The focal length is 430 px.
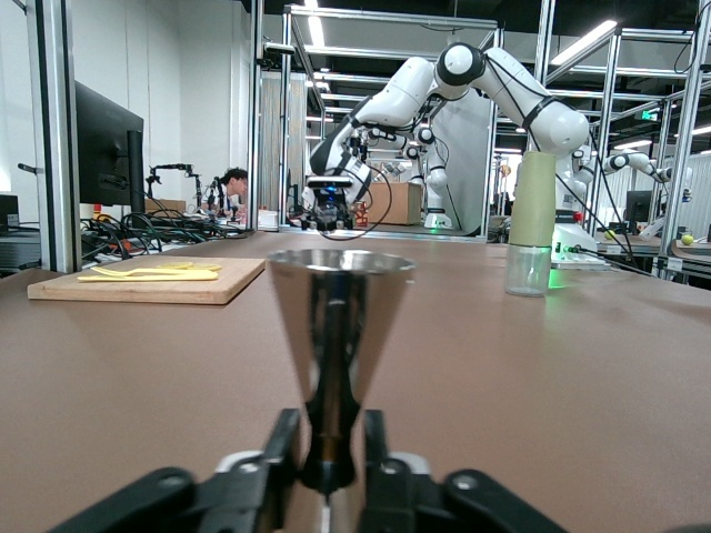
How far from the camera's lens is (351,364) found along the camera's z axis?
0.125 meters

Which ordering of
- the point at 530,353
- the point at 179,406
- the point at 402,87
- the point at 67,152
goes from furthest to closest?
the point at 402,87, the point at 67,152, the point at 530,353, the point at 179,406

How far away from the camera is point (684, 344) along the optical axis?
46.7cm

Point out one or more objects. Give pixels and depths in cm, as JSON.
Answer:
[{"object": "small silvery hourglass-shaped metal jigger", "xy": [337, 333], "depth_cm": 12.2}]

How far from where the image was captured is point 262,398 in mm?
291

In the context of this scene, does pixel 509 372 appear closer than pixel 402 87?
Yes

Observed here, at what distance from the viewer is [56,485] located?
0.632 feet

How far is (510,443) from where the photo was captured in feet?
0.811

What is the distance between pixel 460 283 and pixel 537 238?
6.63 inches

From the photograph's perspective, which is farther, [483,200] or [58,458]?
[483,200]

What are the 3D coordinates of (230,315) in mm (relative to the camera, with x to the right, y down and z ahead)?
(-148, 51, 495)

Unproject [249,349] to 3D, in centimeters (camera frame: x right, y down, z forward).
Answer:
(-9.8, 7.0, 38.6)

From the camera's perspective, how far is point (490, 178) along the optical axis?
242.6 cm

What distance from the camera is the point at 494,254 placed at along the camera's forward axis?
138.5 centimetres

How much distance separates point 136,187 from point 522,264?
3.886 ft

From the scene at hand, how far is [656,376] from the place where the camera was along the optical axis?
36.6 cm

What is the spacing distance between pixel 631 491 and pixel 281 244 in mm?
1224

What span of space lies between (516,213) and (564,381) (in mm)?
424
